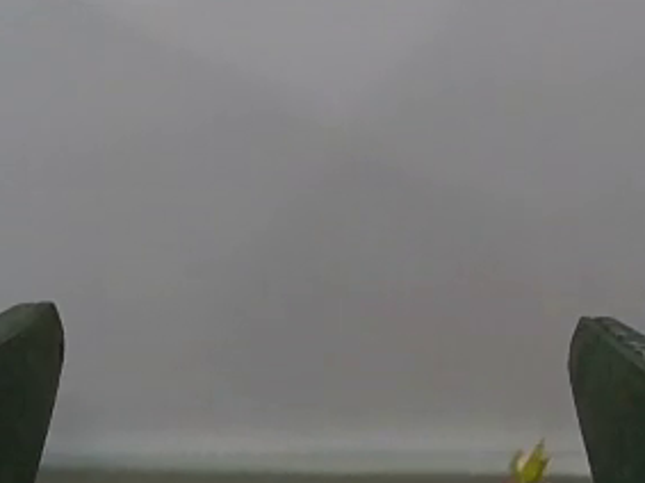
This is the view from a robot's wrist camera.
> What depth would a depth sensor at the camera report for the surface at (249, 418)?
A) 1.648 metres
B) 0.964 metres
B
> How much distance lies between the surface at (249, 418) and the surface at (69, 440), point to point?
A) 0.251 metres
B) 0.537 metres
A
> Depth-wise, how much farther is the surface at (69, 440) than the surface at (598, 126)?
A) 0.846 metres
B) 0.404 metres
B
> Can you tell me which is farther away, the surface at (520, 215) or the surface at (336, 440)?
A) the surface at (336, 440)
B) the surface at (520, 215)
A
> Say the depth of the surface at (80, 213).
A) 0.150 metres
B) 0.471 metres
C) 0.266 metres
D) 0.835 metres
D
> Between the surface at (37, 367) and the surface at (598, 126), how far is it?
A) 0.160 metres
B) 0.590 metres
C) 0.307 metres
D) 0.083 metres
B
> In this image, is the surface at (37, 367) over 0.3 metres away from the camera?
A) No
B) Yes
A
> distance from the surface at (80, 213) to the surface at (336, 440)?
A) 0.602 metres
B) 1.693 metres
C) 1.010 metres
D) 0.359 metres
D
